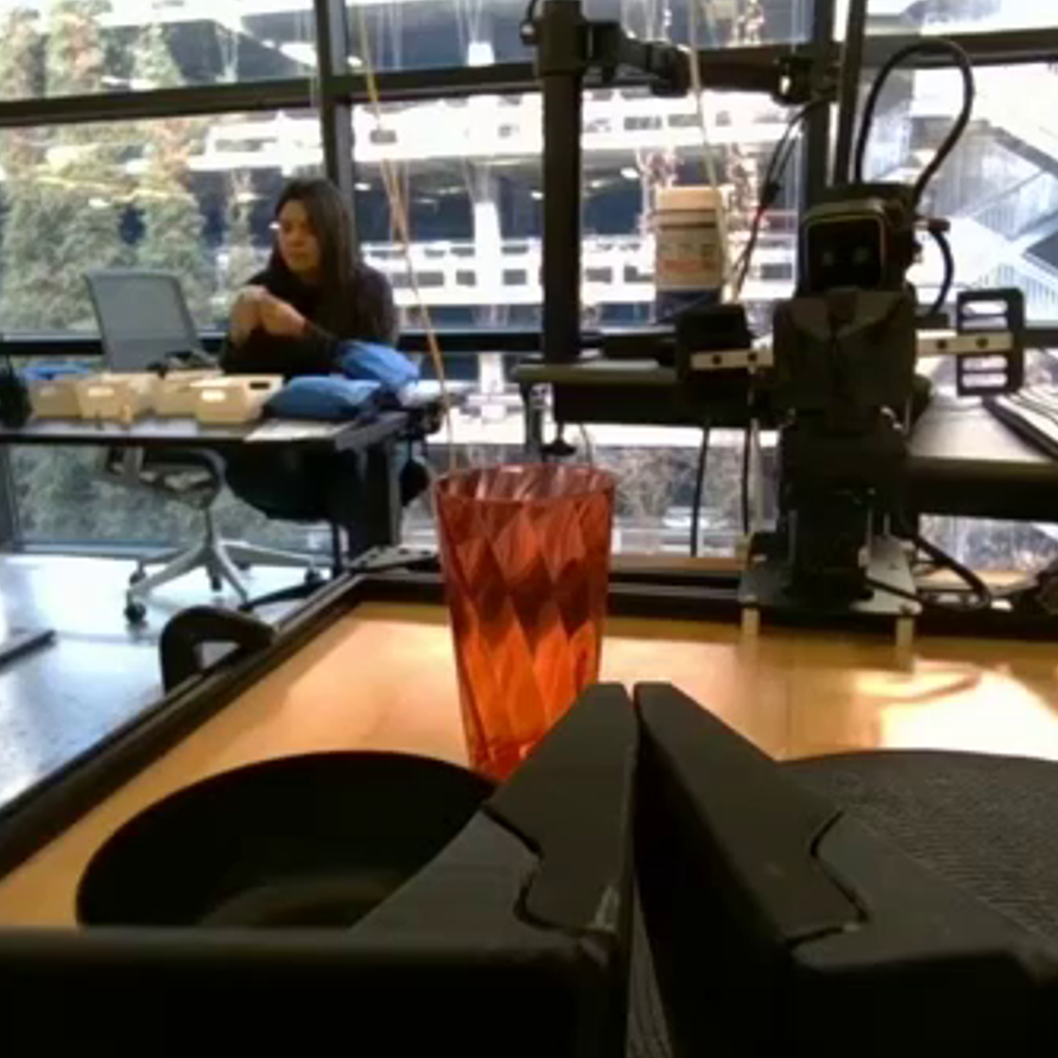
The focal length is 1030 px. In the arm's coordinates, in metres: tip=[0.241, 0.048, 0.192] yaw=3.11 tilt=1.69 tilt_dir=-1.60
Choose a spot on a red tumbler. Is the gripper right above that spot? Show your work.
Red tumbler: pixel (524, 514)
Where the gripper would land: below the picture
Gap right in the picture ≈ -0.013 m
Gap up in the picture ≈ 0.370 m
Picture right, in the arm's axes = (cos(yaw), sin(yaw)) = (cos(3.11), sin(3.11)) = (-1.000, 0.032)
Picture up, in the arm's axes = (-sin(yaw), cos(yaw)) = (-0.032, -1.000)
Move = gap right × picture right + gap up × picture up = -0.013 × (-1.000, 0.032) + 0.370 × (-0.032, -1.000) = (0.001, -0.370) m
Goal = tip + move = (0.241, 0.048) + (0.001, -0.370) = (0.242, -0.322) m
Distance to move = √(0.001² + (-0.370)²) = 0.370 m
Lined up (within 0.02 m)? 0.370 ≥ 0.02, so no
